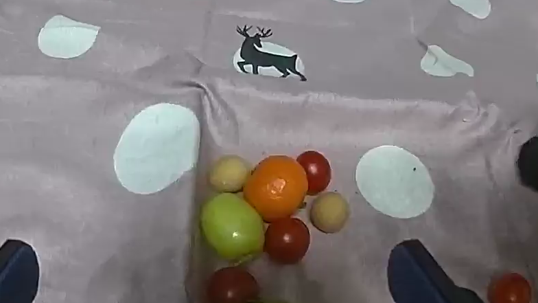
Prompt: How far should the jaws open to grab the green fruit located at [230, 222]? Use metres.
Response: 0.041

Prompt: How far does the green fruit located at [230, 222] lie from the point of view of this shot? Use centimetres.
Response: 23.3

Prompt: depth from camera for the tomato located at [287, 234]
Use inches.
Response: 9.4

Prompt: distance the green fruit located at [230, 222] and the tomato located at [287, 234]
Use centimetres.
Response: 3.5

